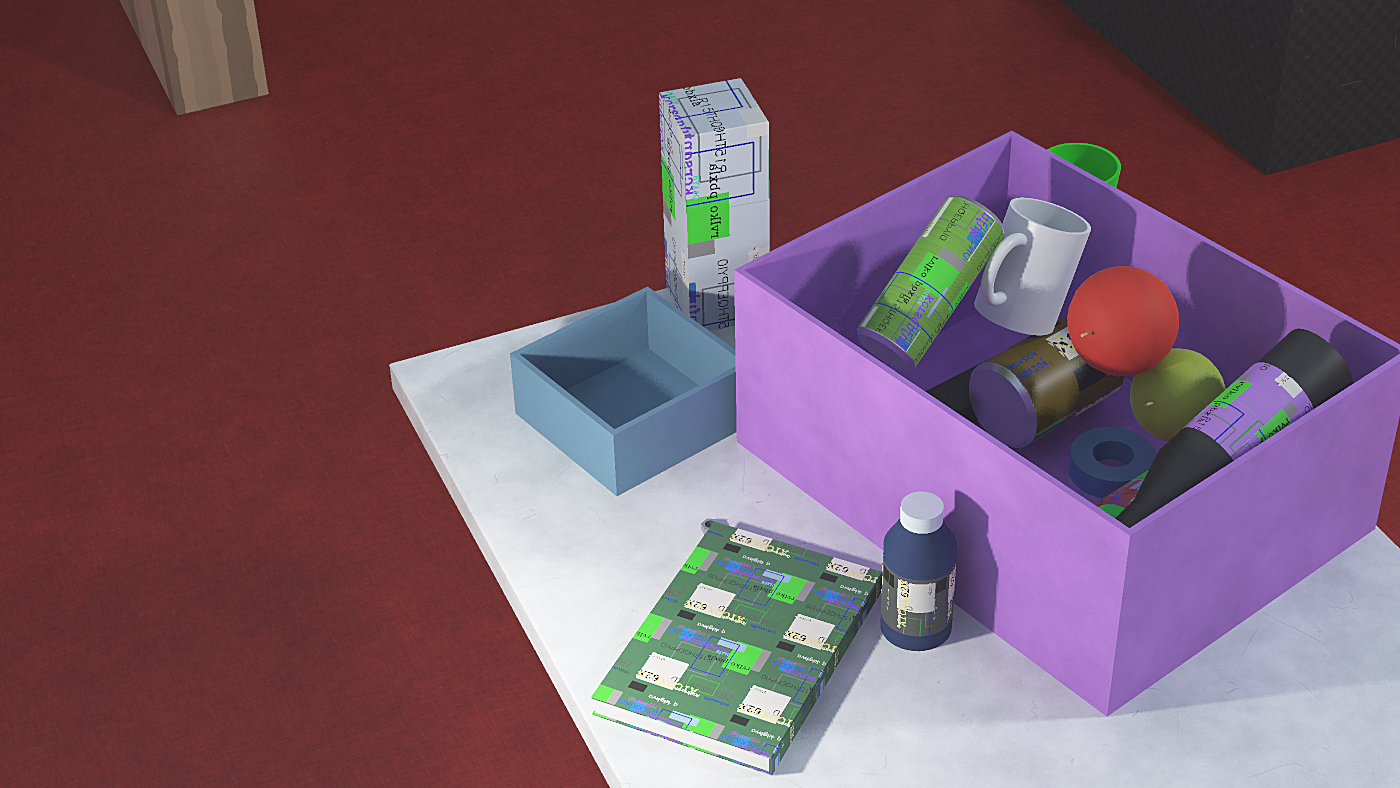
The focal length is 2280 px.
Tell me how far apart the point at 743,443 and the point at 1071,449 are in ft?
0.85

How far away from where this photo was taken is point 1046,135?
350.3cm

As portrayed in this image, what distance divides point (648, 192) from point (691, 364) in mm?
1539

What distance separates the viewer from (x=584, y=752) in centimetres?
252.5

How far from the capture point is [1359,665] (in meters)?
1.63

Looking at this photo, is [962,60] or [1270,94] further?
[962,60]

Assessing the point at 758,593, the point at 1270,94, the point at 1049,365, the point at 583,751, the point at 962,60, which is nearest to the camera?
the point at 758,593

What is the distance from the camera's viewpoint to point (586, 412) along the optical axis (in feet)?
5.83

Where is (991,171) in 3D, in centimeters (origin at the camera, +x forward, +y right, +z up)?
(188.2, 24.0, 18.4)

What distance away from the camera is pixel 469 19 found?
3826 millimetres

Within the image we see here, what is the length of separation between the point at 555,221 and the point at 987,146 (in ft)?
5.08

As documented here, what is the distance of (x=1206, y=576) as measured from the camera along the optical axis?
159.3 centimetres

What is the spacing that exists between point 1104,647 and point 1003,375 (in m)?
0.29

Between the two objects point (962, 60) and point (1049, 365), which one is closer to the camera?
point (1049, 365)

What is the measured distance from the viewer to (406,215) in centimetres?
336.8

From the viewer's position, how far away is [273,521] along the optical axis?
2839mm

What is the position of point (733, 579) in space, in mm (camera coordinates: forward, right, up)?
(1689, 25, -137)
